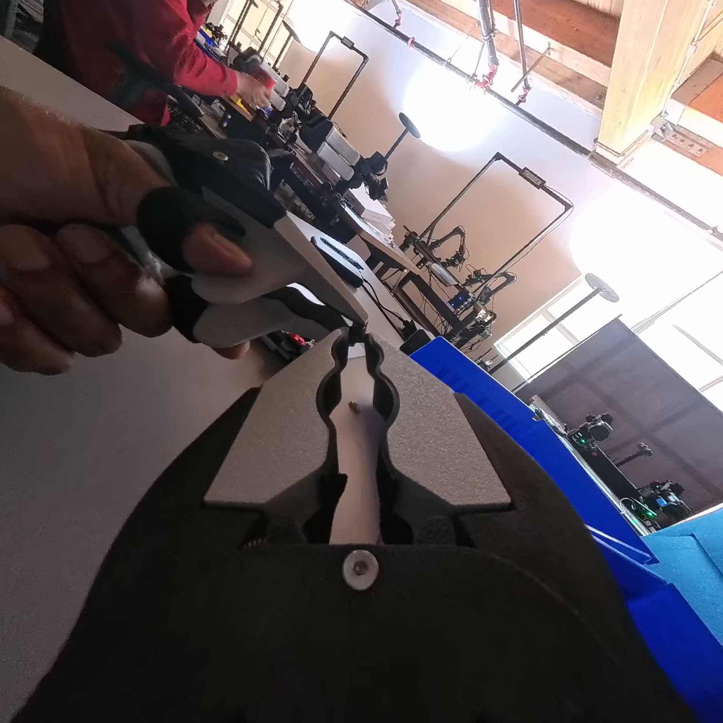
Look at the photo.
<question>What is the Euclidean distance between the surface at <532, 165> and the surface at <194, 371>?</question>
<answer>~460.6 centimetres</answer>
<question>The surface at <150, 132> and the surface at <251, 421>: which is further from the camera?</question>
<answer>the surface at <150, 132></answer>
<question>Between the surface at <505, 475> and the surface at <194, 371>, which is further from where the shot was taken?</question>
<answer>the surface at <194, 371></answer>
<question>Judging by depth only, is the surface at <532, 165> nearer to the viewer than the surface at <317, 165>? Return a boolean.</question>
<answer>false</answer>
